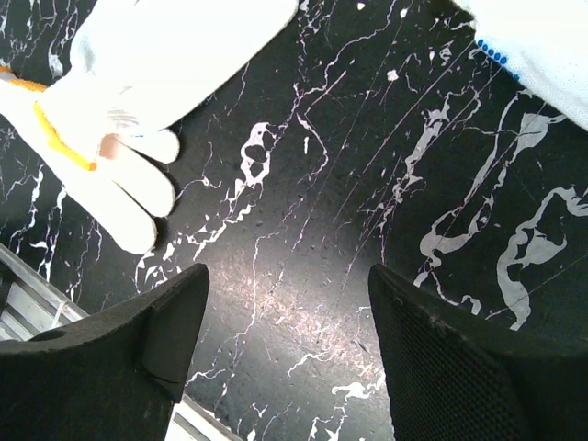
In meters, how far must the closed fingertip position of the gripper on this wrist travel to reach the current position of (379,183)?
0.093

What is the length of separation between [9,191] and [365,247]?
337mm

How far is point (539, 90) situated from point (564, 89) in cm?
1.1

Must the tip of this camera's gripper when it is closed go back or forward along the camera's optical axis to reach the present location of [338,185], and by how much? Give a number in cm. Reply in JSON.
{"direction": "forward", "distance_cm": 7.3}

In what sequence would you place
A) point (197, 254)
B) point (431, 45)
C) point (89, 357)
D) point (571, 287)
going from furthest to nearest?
point (197, 254), point (431, 45), point (571, 287), point (89, 357)

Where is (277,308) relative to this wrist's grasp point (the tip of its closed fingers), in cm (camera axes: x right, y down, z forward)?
(-0.9, 3.5, 8.8)

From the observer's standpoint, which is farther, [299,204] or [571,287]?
[299,204]

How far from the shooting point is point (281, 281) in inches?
9.28

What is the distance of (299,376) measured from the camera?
231 mm

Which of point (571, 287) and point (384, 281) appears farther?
point (571, 287)

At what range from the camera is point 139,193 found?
0.269 m

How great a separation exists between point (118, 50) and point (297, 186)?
0.179 meters

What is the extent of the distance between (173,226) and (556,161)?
0.241 m

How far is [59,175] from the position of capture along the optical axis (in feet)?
0.920

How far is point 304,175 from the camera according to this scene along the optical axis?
23.0 cm

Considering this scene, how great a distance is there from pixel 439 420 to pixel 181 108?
0.243 metres

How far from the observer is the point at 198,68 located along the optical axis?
0.827ft

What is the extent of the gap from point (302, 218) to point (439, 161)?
0.286 feet

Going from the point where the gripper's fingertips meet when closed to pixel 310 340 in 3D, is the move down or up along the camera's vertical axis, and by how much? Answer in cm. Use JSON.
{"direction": "down", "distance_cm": 5.4}

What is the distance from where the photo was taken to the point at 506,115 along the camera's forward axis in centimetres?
18.9

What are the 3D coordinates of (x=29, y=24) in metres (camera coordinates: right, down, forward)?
(-0.241, -0.182, 0.325)

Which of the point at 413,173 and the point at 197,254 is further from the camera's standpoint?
the point at 197,254

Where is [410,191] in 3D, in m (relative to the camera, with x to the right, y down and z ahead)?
(0.066, -0.019, 0.207)

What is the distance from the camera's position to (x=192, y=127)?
0.261 m

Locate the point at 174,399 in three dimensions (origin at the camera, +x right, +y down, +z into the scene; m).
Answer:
(-0.036, 0.052, 0.106)

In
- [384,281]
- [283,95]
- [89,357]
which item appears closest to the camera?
[89,357]

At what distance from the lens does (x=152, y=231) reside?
0.262 metres
